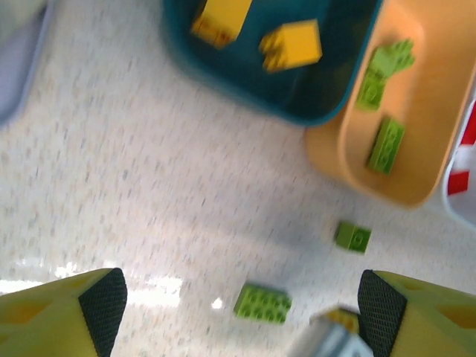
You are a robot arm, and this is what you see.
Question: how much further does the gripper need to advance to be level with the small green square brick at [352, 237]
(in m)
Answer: 0.203 m

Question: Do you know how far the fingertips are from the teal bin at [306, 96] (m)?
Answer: 0.224 m

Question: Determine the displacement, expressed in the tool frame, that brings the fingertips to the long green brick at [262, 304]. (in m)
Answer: 0.021 m to the right, 0.179 m down, 0.139 m forward

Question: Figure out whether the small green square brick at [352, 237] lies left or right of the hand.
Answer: right

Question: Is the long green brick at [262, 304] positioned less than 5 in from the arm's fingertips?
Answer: nope

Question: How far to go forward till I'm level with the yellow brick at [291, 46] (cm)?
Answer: 20.6 cm

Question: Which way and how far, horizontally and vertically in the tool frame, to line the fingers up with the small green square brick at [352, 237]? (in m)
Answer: 0.129 m to the right, 0.142 m down

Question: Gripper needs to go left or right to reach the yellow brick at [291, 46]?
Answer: right

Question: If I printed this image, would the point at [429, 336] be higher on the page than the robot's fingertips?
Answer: nope

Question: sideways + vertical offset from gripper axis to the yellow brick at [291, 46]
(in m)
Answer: 0.041 m to the right, 0.061 m up

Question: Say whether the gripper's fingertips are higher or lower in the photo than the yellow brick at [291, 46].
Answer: lower

